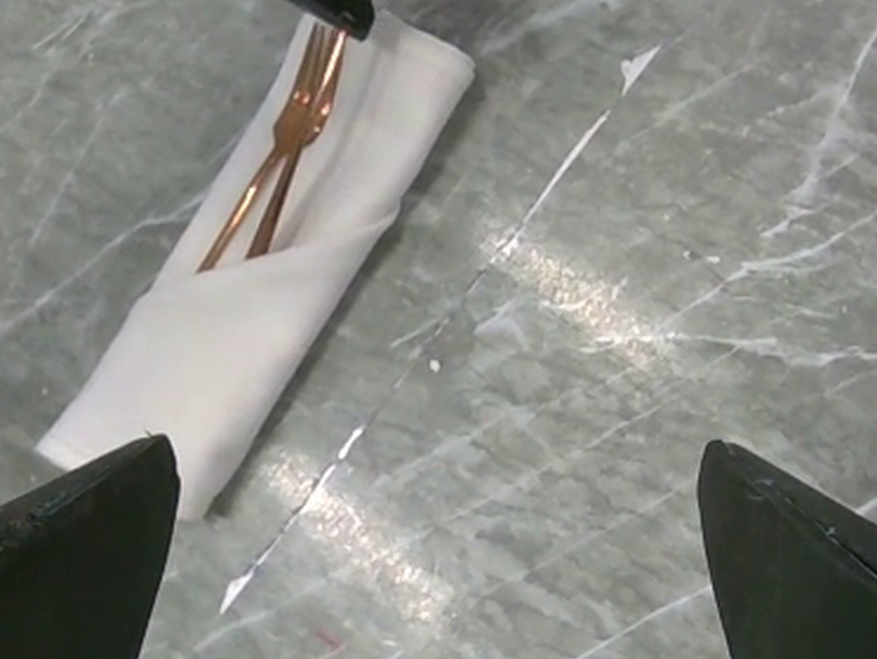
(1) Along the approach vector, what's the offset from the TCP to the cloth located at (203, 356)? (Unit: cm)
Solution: Estimated 18.4 cm.
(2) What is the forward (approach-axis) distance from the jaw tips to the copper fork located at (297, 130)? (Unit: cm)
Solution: Estimated 27.9 cm.
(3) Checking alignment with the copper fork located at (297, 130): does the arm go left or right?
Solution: I'm going with left.
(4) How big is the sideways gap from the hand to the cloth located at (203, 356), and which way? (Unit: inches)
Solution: Around 4.5 in to the left.
